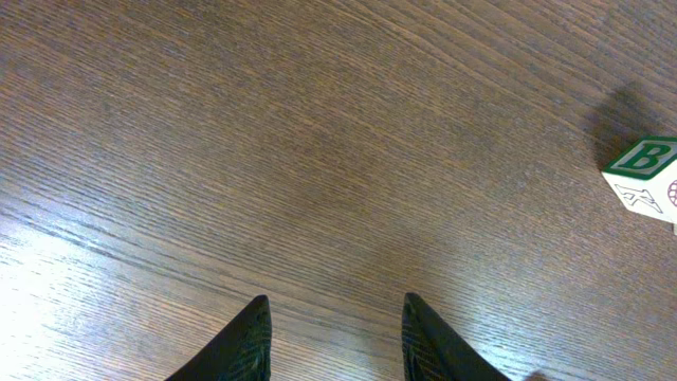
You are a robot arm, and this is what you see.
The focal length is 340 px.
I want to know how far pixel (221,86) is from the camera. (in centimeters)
The camera is 17.2 centimeters from pixel (221,86).
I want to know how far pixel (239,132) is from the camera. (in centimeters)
The camera is 17.7 centimeters from pixel (239,132).
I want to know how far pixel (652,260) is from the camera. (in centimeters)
The camera is 20.7 centimeters from pixel (652,260).
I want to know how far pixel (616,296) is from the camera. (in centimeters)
The camera is 21.0 centimeters from pixel (616,296).
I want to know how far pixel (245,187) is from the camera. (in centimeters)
The camera is 18.2 centimeters from pixel (245,187).
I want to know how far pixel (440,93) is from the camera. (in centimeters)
The camera is 17.9 centimeters from pixel (440,93).
